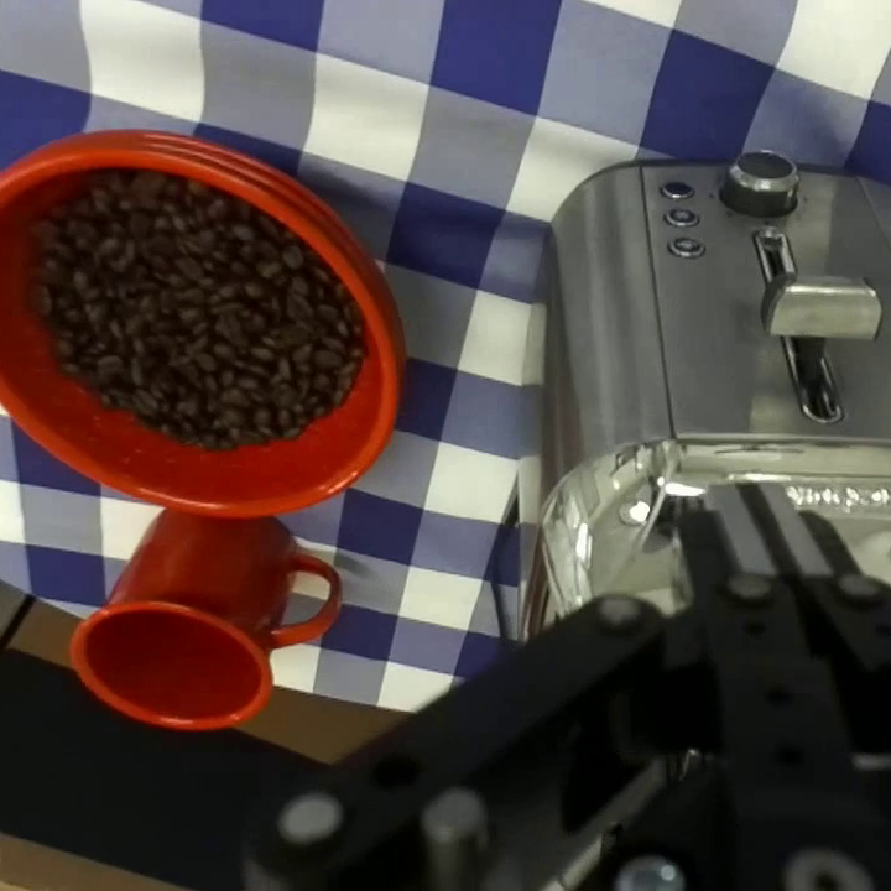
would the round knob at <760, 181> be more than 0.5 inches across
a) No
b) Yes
b
